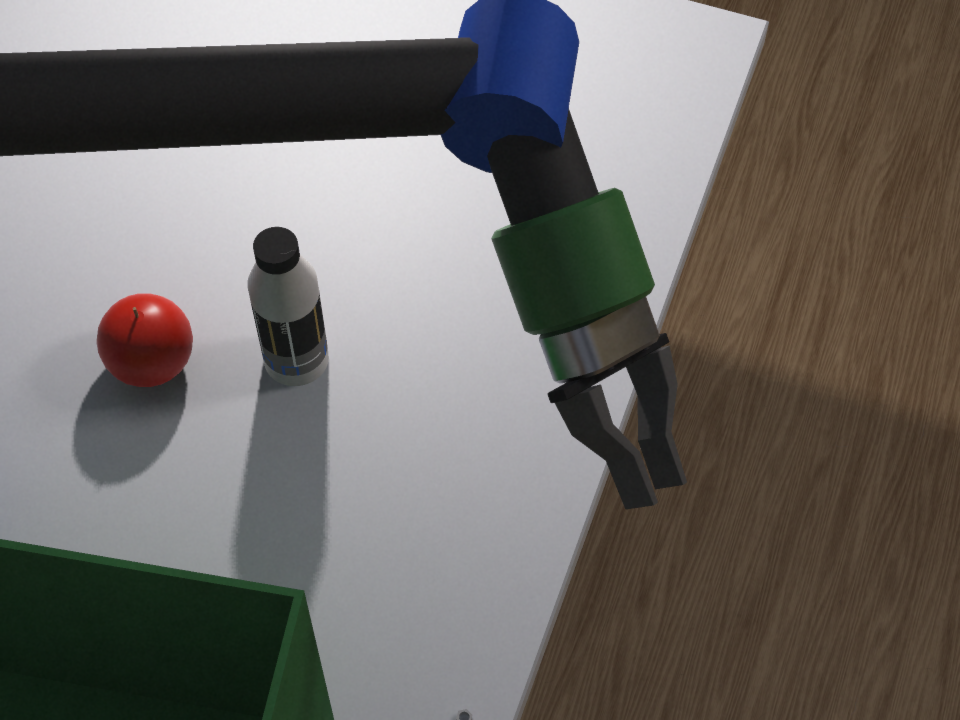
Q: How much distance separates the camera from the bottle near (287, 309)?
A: 1065 mm from the camera.
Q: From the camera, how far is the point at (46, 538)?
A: It's roughly 1086 mm from the lens.
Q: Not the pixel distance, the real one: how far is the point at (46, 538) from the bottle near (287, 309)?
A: About 233 mm apart.
